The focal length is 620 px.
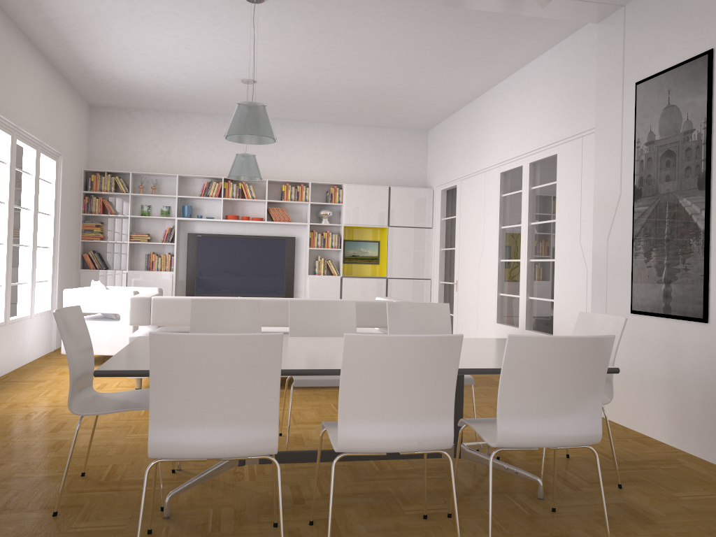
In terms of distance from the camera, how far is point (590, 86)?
571cm

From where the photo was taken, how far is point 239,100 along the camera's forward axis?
29.1 feet

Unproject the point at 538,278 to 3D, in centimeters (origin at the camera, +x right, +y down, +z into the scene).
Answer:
(194, 25, 665)

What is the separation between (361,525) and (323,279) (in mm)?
6971

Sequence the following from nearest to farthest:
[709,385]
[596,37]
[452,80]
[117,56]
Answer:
[709,385]
[596,37]
[117,56]
[452,80]

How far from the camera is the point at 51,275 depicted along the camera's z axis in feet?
25.2

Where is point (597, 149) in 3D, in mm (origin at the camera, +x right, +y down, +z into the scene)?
(2038, -898, 5276)

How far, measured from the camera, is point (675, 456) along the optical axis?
404 centimetres

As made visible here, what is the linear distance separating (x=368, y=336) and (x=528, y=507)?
1475 mm

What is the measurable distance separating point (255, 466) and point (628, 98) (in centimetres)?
389

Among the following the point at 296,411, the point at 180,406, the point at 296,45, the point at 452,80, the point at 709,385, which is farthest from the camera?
the point at 452,80

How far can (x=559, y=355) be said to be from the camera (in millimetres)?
2489

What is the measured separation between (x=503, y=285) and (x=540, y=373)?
5.10 metres

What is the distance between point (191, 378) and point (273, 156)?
803cm

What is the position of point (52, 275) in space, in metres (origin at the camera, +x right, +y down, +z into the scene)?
(-3.81, 0.25, 7.73)

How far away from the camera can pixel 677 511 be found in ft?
10.2

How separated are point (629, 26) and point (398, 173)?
18.7 feet

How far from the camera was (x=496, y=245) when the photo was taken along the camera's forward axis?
7622 millimetres

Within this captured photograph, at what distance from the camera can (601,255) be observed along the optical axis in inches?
203

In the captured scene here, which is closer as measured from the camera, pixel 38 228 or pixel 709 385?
pixel 709 385

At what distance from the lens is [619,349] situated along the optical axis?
4895mm

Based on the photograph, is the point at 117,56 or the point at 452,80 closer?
the point at 117,56

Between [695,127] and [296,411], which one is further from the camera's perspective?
[296,411]
